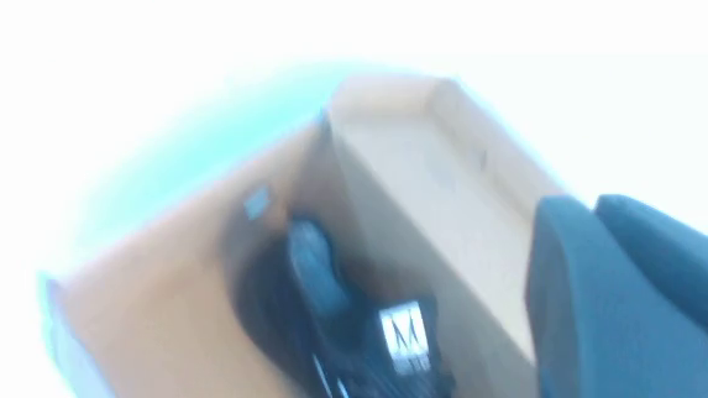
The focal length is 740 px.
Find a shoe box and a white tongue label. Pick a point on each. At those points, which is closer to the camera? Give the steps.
Shoe box: at (424, 193), depth ≈ 51.2 cm
White tongue label: at (402, 320), depth ≈ 45.2 cm
Comparison: 45.2 < 51.2
Closer to the camera: white tongue label
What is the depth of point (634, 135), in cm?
62.1
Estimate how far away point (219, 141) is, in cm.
62.0
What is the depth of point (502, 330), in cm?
45.6
